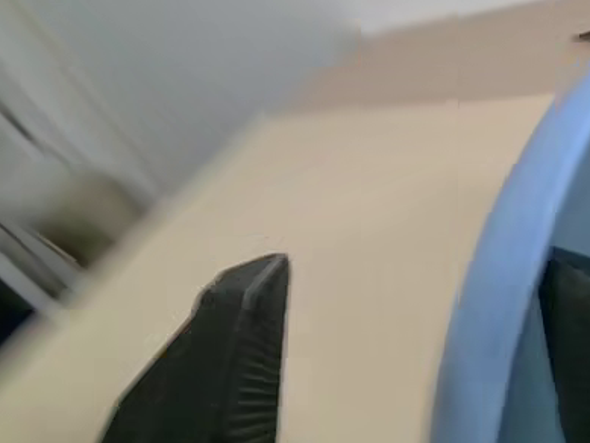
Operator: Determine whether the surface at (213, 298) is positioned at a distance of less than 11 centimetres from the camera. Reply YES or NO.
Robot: YES
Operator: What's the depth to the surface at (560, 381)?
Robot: 8.0 centimetres
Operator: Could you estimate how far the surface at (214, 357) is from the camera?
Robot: 6.9 centimetres
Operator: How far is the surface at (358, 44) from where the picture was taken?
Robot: 86.8 centimetres
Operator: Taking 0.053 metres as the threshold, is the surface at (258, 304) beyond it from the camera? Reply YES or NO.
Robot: YES
